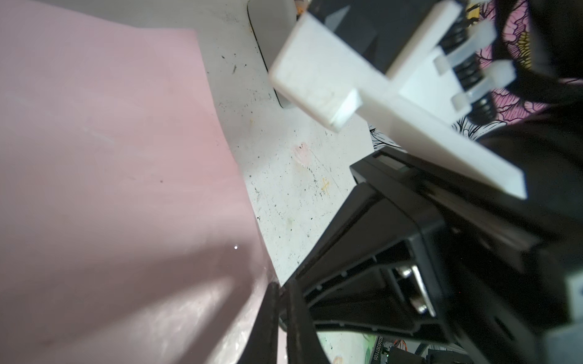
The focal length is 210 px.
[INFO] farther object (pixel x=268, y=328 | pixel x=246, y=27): pixel x=246, y=27
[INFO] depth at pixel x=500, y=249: 6 cm
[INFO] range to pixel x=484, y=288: 7 cm
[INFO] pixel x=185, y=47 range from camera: 9 cm
